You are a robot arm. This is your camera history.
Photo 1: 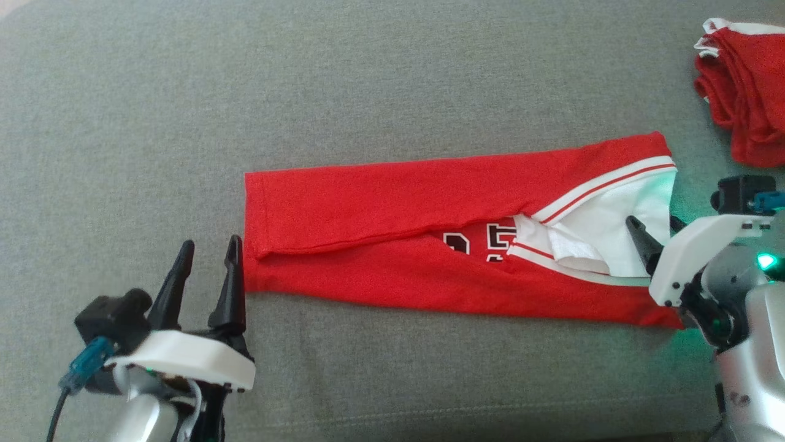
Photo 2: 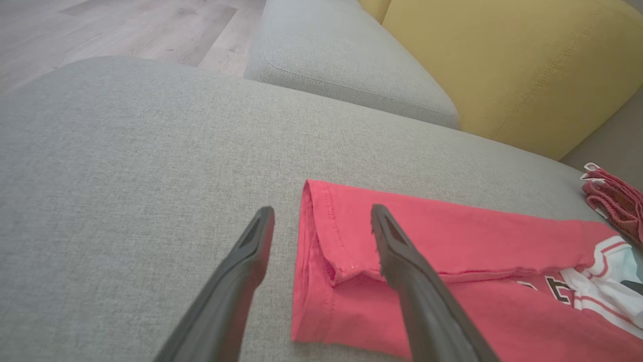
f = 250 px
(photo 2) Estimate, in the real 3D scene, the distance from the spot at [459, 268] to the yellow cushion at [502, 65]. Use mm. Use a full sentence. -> A straight line from the spot at [459, 268] to the yellow cushion at [502, 65] would be 657 millimetres long.
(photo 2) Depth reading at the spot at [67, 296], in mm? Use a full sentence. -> Seen from the camera, the spot at [67, 296] lies at a depth of 126 millimetres.
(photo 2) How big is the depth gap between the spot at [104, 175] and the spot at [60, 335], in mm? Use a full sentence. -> The spot at [104, 175] is farther from the camera than the spot at [60, 335] by 64 millimetres.
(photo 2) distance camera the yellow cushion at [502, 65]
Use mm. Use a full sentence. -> From the lens, the yellow cushion at [502, 65] is about 601 millimetres away.
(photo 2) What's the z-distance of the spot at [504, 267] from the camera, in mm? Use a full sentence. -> From the lens, the spot at [504, 267] is about 207 millimetres away.
